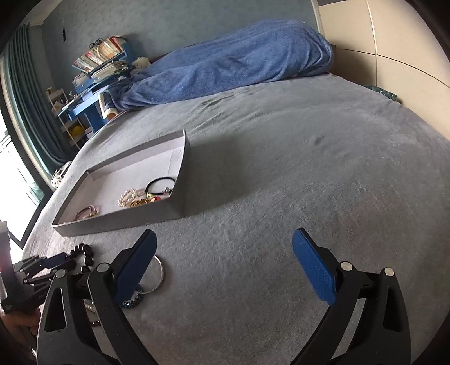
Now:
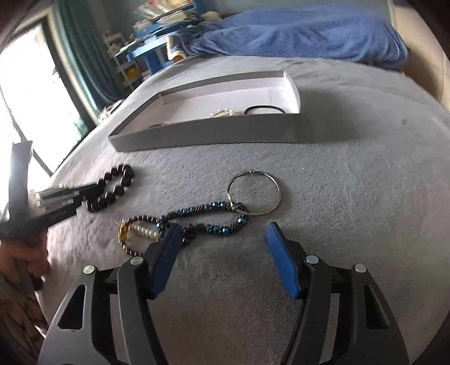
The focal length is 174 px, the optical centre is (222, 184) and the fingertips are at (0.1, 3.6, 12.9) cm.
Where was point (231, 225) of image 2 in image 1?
[132, 301]
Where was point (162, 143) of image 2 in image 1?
[89, 230]
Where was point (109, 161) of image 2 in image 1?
[58, 243]
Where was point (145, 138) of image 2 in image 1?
[77, 227]
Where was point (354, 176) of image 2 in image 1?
[232, 243]
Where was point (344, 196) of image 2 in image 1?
[218, 268]
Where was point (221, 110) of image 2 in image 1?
[127, 191]
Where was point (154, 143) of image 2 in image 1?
[84, 230]
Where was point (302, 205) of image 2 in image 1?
[180, 281]
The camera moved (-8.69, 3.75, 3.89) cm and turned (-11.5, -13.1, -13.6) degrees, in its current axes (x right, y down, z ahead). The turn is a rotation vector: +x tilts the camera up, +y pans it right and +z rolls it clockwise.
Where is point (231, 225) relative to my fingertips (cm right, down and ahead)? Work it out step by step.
Same point in image 1: (132, 301)
Lens distortion: too large to triangulate
Depth ≈ 12.9 cm
Right of the camera = (x − centre x) × depth ÷ focal length = (231 − 222) × 12.9 ÷ 174 = 0.7 cm
Down from the camera = (y − centre y) × depth ÷ focal length = (225 − 184) × 12.9 ÷ 174 = 3.0 cm
From the fingertips = (right, down, depth) − fingertips = (0.7, 3.0, 12.9) − (0.1, 3.6, 12.9) = (0.6, -0.6, 0.0) cm
Would the fingertips close on that exact spot? yes
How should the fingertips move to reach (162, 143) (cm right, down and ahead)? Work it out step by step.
Same point in image 1: (89, 230)
Lens distortion: too large to triangulate
Depth ≈ 22.4 cm
Right of the camera ≈ -8.3 cm
Down from the camera ≈ -5.7 cm
From the fingertips = (right, down, depth) − fingertips = (-8.3, -5.7, 22.4) − (0.1, 3.6, 12.9) = (-8.4, -9.3, 9.5) cm
Would the fingertips close on that exact spot? no
